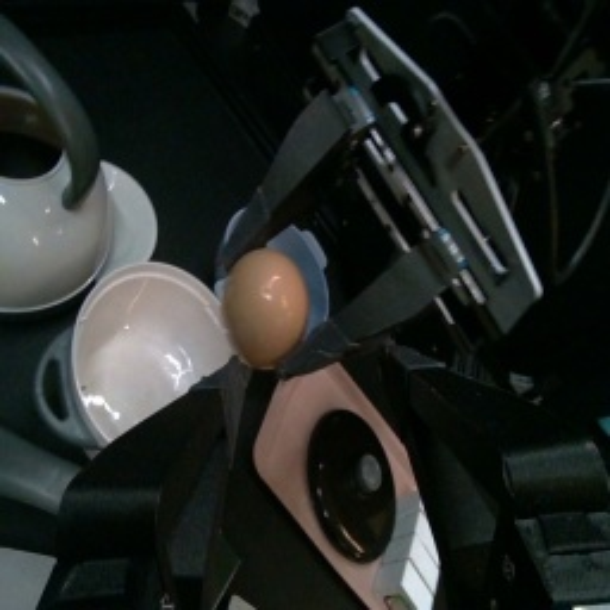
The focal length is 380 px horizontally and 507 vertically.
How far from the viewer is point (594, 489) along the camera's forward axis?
72mm

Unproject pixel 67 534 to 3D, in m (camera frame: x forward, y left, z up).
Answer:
(0.068, 0.044, -0.032)

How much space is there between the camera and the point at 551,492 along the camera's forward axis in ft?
0.235

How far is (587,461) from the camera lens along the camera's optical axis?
73 millimetres

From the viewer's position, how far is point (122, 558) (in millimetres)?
69

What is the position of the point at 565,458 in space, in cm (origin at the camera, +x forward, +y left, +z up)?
(7.3, -5.1, -2.2)

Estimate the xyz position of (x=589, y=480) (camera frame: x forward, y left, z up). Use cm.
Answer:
(7.2, -5.5, -2.5)

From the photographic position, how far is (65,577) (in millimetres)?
68

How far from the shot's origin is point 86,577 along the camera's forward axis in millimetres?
68

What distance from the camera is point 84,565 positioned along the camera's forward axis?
0.069m

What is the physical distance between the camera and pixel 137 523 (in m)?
0.069

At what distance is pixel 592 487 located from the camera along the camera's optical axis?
72mm
